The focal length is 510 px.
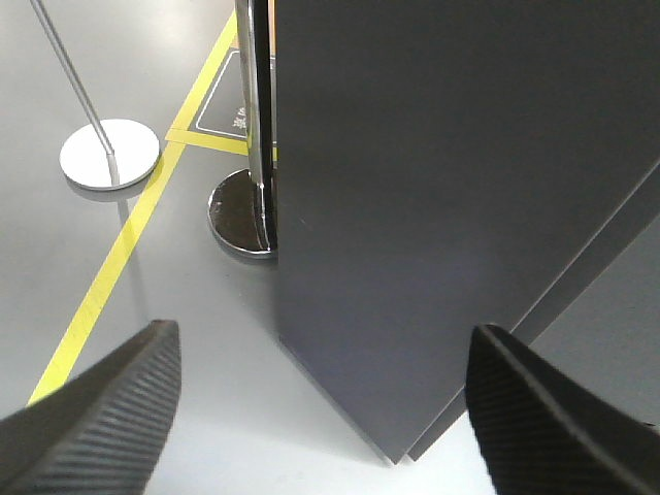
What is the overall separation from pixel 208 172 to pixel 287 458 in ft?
2.714

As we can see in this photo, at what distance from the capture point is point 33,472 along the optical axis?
60mm

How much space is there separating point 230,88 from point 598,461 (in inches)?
69.73

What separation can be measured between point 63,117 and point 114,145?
0.848 ft

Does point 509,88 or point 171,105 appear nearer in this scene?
point 509,88

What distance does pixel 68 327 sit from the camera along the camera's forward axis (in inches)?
47.23

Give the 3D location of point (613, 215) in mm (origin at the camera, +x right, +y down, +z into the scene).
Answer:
(197, -11, 354)

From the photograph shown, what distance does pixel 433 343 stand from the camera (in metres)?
0.653

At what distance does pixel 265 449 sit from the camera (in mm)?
1063

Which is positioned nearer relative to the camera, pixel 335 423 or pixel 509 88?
pixel 509 88

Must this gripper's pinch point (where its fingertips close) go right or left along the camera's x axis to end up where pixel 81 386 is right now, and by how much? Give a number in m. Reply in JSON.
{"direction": "left", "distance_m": 0.041}

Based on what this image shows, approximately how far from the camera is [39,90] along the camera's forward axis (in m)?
1.671

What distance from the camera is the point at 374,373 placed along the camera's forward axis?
864mm

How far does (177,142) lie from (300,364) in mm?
807

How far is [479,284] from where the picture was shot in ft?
1.698

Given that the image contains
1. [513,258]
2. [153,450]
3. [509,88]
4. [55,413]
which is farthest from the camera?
[513,258]

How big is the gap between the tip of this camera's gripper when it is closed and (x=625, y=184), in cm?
29.4

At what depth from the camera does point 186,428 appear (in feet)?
3.536

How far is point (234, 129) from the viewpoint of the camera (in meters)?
1.613

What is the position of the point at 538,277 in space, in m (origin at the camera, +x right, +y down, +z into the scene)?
(0.184, 0.041, 0.446)

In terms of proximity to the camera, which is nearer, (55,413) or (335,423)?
(55,413)

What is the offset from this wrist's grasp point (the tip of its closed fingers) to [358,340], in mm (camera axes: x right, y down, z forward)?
(48, 150, 706)

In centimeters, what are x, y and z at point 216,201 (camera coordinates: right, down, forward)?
(-30.9, -8.0, 139.1)

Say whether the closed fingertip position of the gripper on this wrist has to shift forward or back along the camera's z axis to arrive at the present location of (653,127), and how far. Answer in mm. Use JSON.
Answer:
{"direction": "forward", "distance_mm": 183}

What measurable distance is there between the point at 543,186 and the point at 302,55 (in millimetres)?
281

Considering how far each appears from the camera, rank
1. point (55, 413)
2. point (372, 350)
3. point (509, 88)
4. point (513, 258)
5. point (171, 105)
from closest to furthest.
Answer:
point (55, 413) → point (509, 88) → point (513, 258) → point (372, 350) → point (171, 105)

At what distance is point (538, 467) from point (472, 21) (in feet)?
1.135
